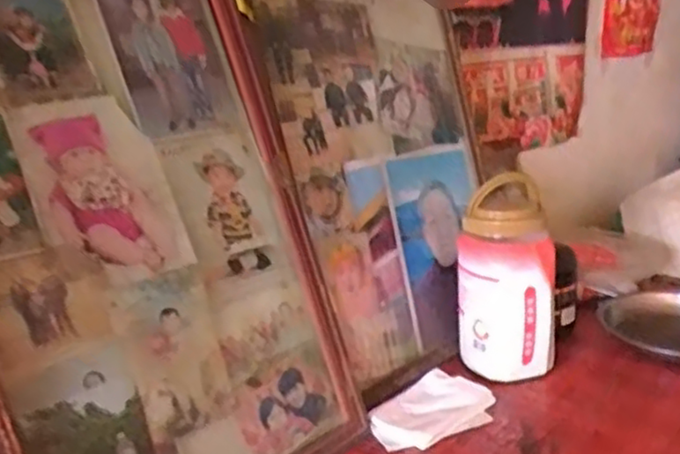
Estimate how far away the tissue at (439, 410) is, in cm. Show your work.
Edge pixels: (372, 434), (487, 387)
Physical size: about 15.2 cm
Size in the image = sqrt((487 - 372)^2 + (434 - 387)^2) = 124 px
Focal length: about 700 px
Distance = focal length * physical size / size in the image = 700 * 15.2 / 124 = 85.8 cm
